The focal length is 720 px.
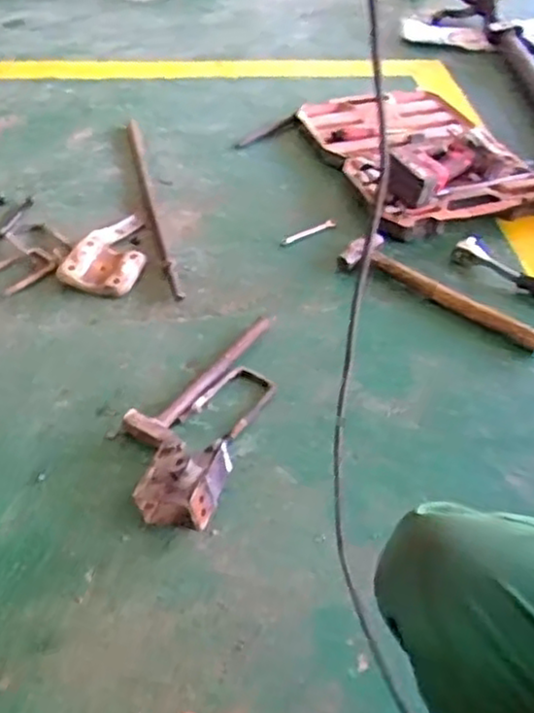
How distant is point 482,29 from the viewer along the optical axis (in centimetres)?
204.6

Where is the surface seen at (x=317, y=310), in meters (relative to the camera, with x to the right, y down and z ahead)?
(0.088, -0.081, 1.226)

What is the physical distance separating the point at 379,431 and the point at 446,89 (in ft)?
3.770

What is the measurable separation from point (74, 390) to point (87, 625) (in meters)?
0.374

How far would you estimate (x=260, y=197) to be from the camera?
147.6 cm

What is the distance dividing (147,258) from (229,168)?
1.178 ft

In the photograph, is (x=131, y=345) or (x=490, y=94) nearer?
(x=131, y=345)

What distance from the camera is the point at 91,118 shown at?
169.0cm

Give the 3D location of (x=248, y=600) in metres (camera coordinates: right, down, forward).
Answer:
(-0.021, 0.283, 0.869)

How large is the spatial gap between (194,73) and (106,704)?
1561 mm

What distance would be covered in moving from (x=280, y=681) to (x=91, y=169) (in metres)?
1.161

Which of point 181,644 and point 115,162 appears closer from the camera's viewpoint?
point 181,644

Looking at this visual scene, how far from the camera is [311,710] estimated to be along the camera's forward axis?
2.619 feet

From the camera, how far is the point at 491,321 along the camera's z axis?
1198 millimetres

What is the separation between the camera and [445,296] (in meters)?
1.240

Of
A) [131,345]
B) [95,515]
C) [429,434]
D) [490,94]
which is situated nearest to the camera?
[95,515]

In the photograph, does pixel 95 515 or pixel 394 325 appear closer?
pixel 95 515

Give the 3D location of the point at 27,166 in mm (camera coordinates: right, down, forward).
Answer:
(-533, -425, 1576)

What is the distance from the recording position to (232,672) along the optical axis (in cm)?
83.2

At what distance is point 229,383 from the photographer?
1.108 m

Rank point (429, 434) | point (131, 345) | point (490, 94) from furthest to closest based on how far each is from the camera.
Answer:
point (490, 94) > point (131, 345) > point (429, 434)

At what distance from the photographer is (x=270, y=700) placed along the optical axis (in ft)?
2.686

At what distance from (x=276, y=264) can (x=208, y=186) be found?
28.2 centimetres
